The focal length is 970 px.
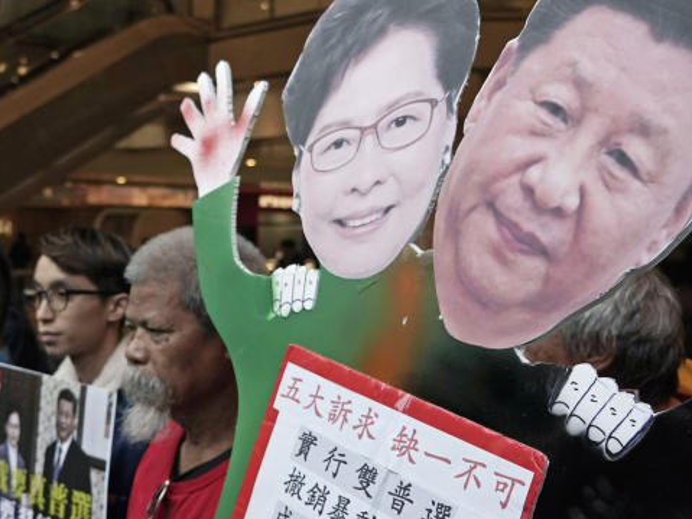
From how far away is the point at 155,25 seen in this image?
35.9 feet

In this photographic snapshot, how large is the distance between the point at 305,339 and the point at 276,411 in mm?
96

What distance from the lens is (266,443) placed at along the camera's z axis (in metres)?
1.17

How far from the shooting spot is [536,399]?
904mm

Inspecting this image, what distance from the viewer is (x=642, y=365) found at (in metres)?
1.27

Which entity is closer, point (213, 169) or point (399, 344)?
point (399, 344)

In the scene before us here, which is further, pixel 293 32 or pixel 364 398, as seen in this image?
pixel 293 32

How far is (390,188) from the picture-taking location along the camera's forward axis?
43.3 inches

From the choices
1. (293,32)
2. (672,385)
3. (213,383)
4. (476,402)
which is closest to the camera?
(476,402)

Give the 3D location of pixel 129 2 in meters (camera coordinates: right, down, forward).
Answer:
(-2.46, -2.91, 10.92)

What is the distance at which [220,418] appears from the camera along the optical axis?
64.7 inches

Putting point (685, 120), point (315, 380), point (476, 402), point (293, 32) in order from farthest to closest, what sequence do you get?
point (293, 32)
point (315, 380)
point (476, 402)
point (685, 120)

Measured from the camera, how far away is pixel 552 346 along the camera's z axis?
1169 mm

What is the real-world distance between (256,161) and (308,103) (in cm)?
1116

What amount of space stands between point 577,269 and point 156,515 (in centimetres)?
98

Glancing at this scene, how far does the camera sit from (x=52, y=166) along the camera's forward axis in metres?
9.67

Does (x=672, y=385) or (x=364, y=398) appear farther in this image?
(x=672, y=385)

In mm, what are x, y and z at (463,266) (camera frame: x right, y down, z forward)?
(116, 8, 980)

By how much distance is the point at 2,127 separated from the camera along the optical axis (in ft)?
29.6

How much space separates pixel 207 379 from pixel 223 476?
171 mm

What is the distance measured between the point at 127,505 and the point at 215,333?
0.48m

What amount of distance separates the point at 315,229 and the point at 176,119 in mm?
10893

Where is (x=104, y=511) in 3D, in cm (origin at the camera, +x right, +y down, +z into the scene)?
(-40, 42, 158)
